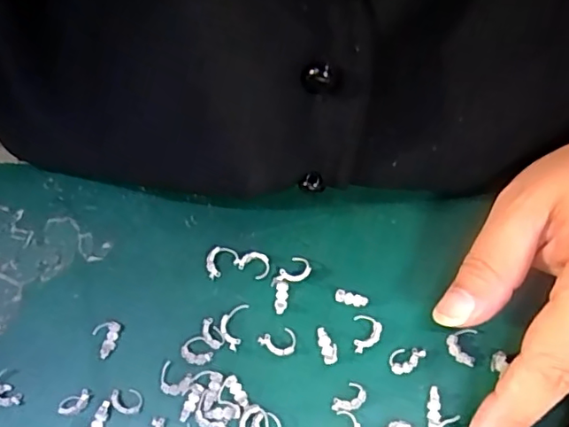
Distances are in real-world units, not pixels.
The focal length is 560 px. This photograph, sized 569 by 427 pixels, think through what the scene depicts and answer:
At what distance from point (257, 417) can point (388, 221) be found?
0.326 feet

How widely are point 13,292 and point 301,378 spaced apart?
0.423 feet

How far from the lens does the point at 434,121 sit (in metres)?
0.205

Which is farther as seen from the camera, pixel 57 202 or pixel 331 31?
pixel 57 202

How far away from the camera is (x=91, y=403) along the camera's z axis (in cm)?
22.0

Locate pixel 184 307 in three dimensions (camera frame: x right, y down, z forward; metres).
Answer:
(-0.042, 0.040, 0.236)

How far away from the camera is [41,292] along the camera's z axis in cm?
24.0

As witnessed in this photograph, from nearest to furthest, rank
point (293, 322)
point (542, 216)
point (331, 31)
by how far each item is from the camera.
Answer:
point (331, 31), point (542, 216), point (293, 322)

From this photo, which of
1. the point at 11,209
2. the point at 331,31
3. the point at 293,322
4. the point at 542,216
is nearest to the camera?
the point at 331,31

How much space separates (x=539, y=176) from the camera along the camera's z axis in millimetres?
210

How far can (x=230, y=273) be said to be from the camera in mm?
240

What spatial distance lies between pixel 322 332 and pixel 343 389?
0.077 ft

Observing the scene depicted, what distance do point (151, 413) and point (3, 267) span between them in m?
0.094

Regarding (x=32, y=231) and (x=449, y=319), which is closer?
(x=449, y=319)

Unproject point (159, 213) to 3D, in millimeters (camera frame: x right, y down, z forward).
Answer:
(-57, 0, 254)

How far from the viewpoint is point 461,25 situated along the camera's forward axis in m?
0.192

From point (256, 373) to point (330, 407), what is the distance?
0.104 feet

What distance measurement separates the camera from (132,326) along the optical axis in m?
0.233

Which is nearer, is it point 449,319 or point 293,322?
point 449,319

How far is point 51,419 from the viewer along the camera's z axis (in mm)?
218

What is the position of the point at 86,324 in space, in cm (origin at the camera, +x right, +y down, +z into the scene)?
(-8.3, 4.7, 23.4)

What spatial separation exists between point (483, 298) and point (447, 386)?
42mm

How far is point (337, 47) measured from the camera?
18.2 centimetres
